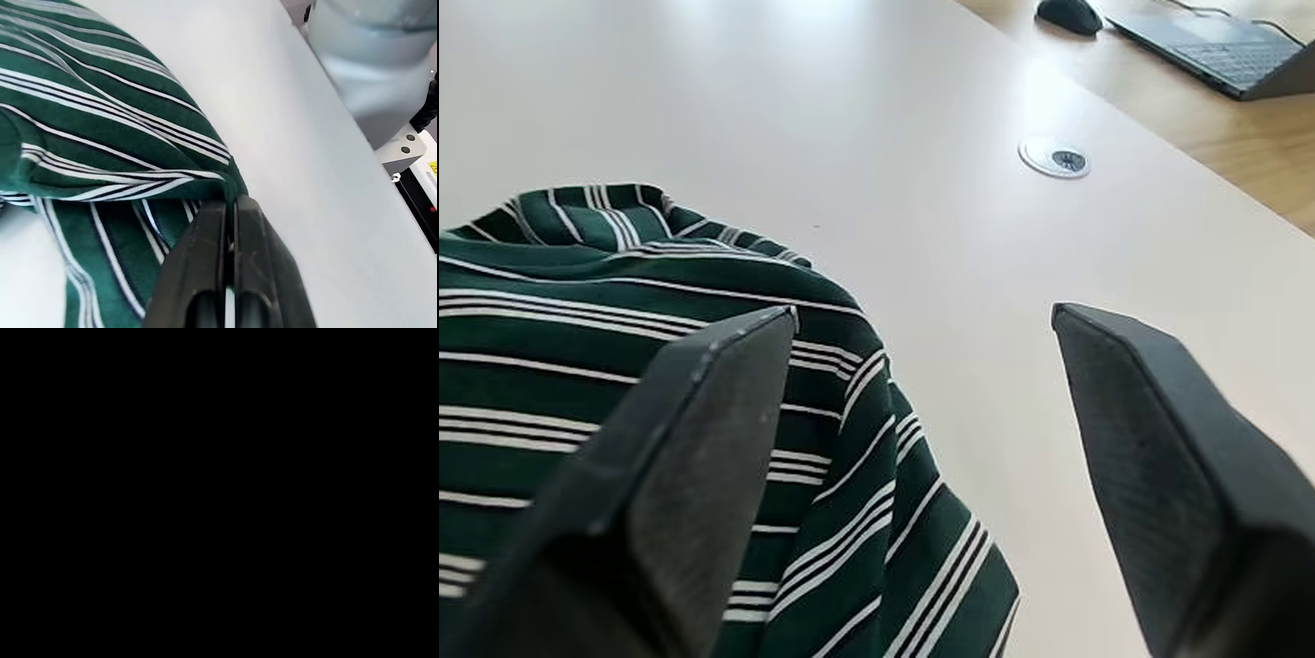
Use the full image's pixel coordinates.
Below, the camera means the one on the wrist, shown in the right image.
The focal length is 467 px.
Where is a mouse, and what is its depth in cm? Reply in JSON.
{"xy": [1067, 14], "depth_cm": 61.1}
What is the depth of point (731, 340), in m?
0.076
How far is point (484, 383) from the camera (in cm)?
16.0
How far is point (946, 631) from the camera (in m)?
0.143
